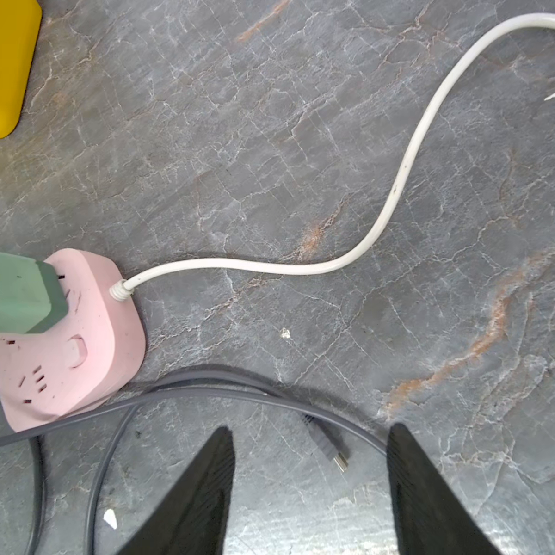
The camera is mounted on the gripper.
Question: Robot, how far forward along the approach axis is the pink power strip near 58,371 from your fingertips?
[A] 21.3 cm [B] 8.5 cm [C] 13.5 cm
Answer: B

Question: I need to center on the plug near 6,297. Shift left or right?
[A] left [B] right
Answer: A

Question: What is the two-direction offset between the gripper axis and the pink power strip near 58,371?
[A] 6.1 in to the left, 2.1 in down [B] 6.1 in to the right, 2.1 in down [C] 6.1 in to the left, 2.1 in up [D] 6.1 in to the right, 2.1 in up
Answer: A

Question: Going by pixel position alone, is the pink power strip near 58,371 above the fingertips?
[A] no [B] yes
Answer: B

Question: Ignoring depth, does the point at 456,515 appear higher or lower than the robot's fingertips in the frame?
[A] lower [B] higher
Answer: A

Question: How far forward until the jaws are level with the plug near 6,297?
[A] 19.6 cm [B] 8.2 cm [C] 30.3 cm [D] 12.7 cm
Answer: B

